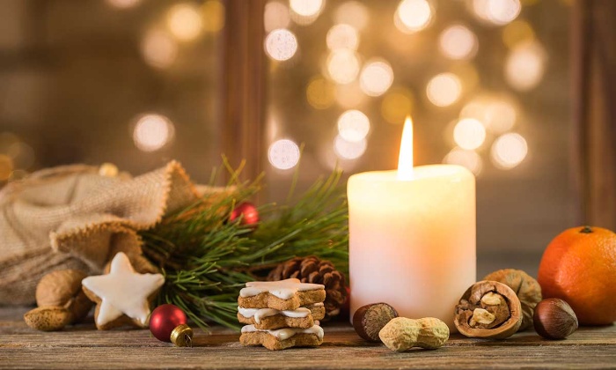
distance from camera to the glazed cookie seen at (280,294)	52 centimetres.
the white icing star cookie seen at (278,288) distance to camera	52 centimetres.
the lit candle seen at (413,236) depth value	55 centimetres.
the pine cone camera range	58 centimetres.
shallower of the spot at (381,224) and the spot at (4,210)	The spot at (381,224).
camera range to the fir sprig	62 centimetres.
